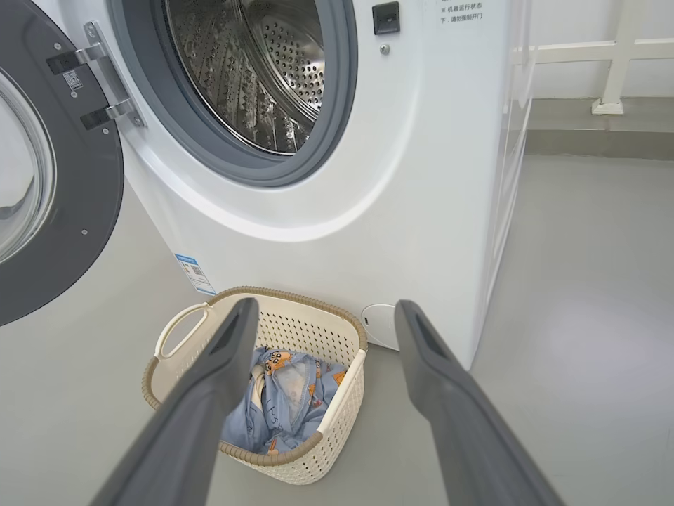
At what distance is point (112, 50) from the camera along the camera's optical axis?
42.2 centimetres

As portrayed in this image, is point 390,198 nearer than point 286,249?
Yes

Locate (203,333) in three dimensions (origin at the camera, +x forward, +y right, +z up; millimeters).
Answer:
(534, -210, -127)

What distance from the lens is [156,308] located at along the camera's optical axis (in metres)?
0.76

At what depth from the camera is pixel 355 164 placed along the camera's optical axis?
380mm

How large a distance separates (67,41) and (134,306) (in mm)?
562

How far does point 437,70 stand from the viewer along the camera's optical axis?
0.27 meters

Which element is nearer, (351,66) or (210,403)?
(210,403)

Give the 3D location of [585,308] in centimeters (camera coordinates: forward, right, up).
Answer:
(57.3, 39.7, -8.8)

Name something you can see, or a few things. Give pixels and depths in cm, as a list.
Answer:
- white railing post [611,70]: 85.5 cm
- clothes [288,401]: 45.4 cm

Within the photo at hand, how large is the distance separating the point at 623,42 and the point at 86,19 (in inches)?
42.54

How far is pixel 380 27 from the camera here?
0.928 ft

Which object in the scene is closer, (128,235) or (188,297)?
(188,297)

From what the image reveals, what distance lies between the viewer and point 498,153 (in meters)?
0.29

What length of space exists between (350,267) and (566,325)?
0.36 m

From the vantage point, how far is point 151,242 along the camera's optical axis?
3.282 feet

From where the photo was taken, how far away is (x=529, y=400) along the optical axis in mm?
472

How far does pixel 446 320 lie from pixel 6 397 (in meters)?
0.82
